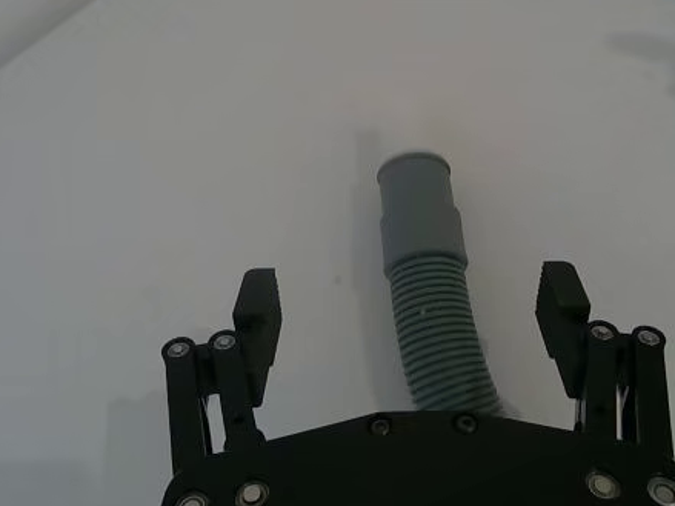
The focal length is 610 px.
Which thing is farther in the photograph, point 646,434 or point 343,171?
point 343,171

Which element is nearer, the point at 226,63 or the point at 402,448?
the point at 402,448

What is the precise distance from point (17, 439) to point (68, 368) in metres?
0.02

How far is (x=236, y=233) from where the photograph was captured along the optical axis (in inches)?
8.62

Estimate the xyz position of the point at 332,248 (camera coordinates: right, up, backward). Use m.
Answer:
(-0.001, 0.002, -0.212)

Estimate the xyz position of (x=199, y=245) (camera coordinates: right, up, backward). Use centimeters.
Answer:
(-4.8, 0.3, -21.9)

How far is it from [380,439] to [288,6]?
214 mm

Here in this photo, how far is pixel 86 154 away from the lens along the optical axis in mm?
242

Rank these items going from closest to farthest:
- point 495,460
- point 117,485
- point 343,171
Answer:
point 495,460, point 117,485, point 343,171

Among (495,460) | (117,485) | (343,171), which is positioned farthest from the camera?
(343,171)

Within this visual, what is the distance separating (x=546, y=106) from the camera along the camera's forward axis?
22.8 cm

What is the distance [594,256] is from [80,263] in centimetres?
17.9

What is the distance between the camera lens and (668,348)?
0.608 ft

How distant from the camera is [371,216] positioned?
0.22m

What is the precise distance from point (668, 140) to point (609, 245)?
0.174ft

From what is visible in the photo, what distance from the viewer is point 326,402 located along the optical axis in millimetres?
190

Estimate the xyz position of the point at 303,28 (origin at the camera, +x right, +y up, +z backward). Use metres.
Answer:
(-0.014, 0.096, -0.257)

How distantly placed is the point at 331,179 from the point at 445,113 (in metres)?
0.05

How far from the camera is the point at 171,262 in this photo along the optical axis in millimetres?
217

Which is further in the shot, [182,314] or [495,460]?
[182,314]

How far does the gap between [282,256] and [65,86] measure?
0.417ft

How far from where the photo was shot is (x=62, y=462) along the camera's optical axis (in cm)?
19.3

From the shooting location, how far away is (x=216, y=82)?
0.820ft
